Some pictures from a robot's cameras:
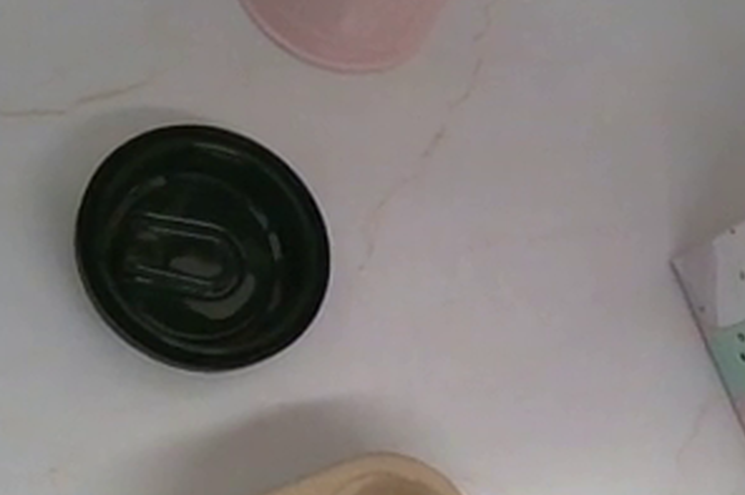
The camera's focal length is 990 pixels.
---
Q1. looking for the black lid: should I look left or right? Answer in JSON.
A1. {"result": "left"}

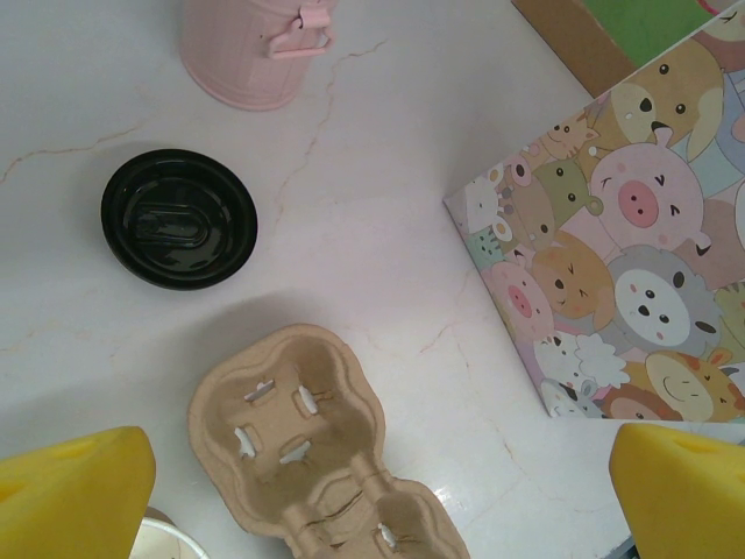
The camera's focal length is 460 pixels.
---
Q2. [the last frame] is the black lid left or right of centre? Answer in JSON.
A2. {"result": "left"}

